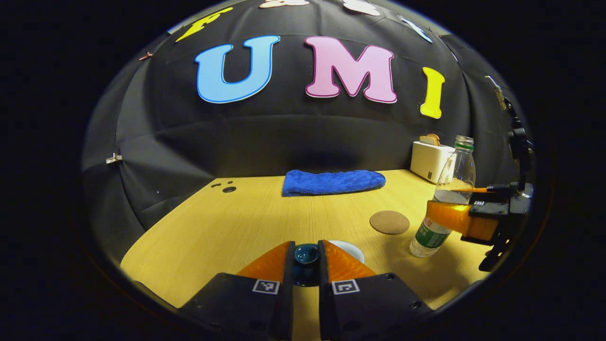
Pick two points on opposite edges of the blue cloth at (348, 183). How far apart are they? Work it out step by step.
True span ≈ 35.6 cm
Edges: (284, 183), (385, 183)
Span in pixels = 385 - 284 = 101 px
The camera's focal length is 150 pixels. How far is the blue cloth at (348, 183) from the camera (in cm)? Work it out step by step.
Distance from the camera = focal length * true span / span in pixels = 150 * 35.6 / 101 = 52.9 cm
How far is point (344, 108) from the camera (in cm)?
50.2
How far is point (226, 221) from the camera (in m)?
0.342
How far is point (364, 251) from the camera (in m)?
0.227
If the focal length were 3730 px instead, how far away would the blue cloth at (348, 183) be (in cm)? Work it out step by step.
Distance from the camera = focal length * true span / span in pixels = 3730 * 35.6 / 101 = 1314.7 cm
